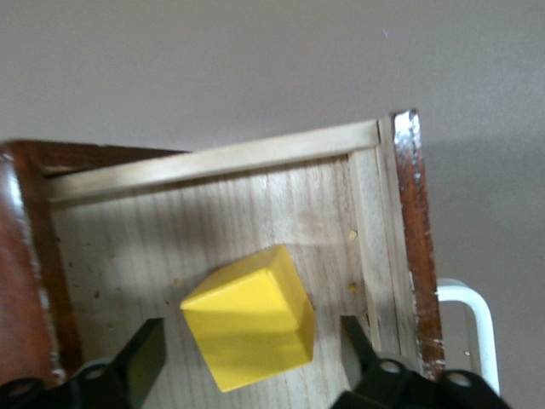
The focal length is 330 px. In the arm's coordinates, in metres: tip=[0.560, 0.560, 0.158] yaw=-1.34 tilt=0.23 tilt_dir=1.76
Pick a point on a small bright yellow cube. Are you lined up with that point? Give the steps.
Small bright yellow cube: at (251, 328)
Going straight down, the gripper lands at: (252, 325)
Error right in the image ≈ 0.006 m
Error up in the image ≈ 0.009 m
Image right, in the arm's axes = (cos(yaw), sin(yaw)) = (cos(-1.34), sin(-1.34)) = (0.229, -0.973)
Image up, in the arm's axes = (-sin(yaw), cos(yaw)) = (0.973, 0.229)
Move = error right × image right + error up × image up = 0.006 × (0.229, -0.973) + 0.009 × (0.973, 0.229) = (0.010, -0.004) m
New position = tip + move = (0.560, 0.560) + (0.010, -0.004) = (0.570, 0.556) m
Length of the move = √(0.010² + (-0.004)²) = 0.011 m
Lined up (within 0.02 m)? 0.011 < 0.02, so yes
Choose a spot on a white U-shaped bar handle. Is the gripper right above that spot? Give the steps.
White U-shaped bar handle: at (485, 329)
Going straight down, the gripper lands at: (252, 325)
Error right in the image ≈ 0.109 m
Error up in the image ≈ 0.002 m
Image right, in the arm's axes = (cos(yaw), sin(yaw)) = (cos(-1.34), sin(-1.34)) = (0.229, -0.973)
Image up, in the arm's axes = (-sin(yaw), cos(yaw)) = (0.973, 0.229)
Move = error right × image right + error up × image up = 0.109 × (0.229, -0.973) + 0.002 × (0.973, 0.229) = (0.027, -0.106) m
New position = tip + move = (0.560, 0.560) + (0.027, -0.106) = (0.587, 0.454) m
Length of the move = √(0.027² + (-0.106)²) = 0.109 m
Lined up (within 0.02 m)? 0.109 ≥ 0.02, so no
